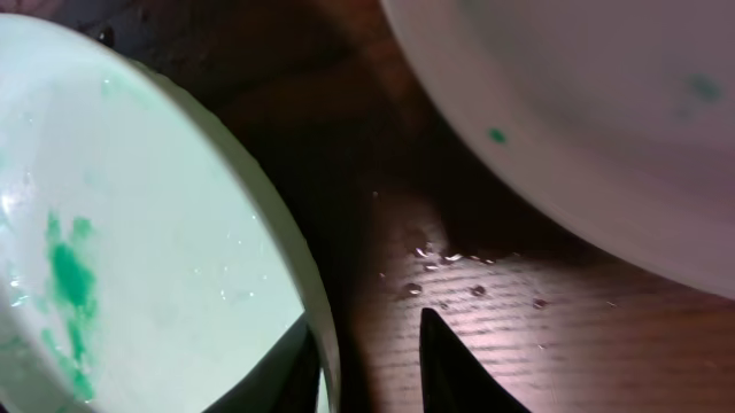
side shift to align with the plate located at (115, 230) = 88 millimetres left
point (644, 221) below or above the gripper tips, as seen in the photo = above
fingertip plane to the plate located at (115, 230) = 42 millimetres
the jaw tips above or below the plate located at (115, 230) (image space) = below
